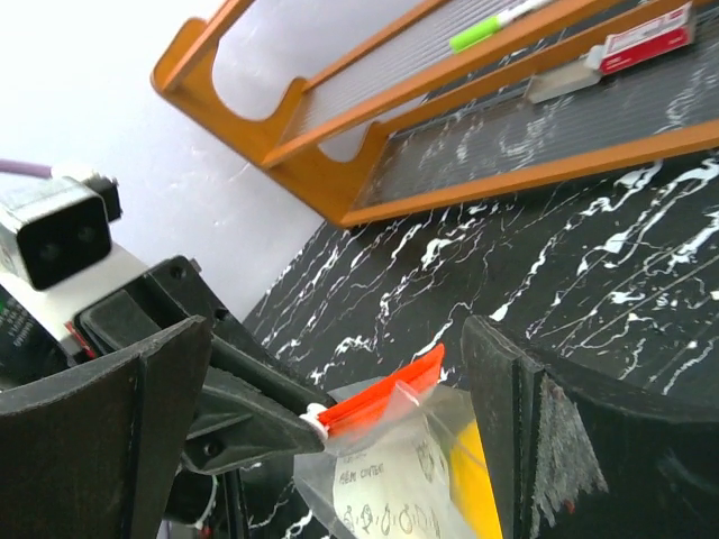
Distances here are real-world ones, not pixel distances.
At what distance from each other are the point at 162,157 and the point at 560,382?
25.33 inches

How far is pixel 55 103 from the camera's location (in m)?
0.544

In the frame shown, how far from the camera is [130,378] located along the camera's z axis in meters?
0.093

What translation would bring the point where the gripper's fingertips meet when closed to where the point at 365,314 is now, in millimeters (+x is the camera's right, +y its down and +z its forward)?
(14, 31, 365)

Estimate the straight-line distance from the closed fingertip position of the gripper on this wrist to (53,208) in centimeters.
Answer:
13.9

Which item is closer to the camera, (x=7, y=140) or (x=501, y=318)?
(x=501, y=318)

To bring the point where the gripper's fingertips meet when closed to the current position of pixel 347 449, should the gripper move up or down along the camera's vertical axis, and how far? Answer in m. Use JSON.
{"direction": "down", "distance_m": 0.061}

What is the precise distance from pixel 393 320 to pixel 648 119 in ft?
0.963

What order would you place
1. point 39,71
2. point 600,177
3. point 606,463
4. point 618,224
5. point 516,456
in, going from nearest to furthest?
point 606,463 < point 516,456 < point 618,224 < point 600,177 < point 39,71

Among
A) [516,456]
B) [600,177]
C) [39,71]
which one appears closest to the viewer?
[516,456]

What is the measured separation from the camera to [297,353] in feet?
1.886

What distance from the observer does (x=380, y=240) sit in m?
0.569

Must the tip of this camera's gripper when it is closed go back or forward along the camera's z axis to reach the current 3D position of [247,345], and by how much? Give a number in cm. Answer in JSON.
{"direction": "forward", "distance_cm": 6.5}

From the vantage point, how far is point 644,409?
0.065 m

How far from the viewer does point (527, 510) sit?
97 mm

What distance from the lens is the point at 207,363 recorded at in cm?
14.4

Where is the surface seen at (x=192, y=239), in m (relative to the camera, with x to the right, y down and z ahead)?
(-0.260, -0.053, 0.684)

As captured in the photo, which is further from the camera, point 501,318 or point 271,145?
point 271,145

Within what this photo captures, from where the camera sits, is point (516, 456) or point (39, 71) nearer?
point (516, 456)

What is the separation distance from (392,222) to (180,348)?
466 millimetres

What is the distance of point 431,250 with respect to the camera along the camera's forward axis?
489 mm

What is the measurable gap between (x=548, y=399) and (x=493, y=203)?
0.397 m

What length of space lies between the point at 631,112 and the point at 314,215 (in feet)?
1.534

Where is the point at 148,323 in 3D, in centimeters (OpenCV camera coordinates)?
(-9.9, 2.4, 20.6)

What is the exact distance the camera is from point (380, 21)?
619 mm

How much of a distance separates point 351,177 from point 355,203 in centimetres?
3.8

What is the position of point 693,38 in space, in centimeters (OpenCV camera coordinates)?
(28.7, -20.2, 37.6)
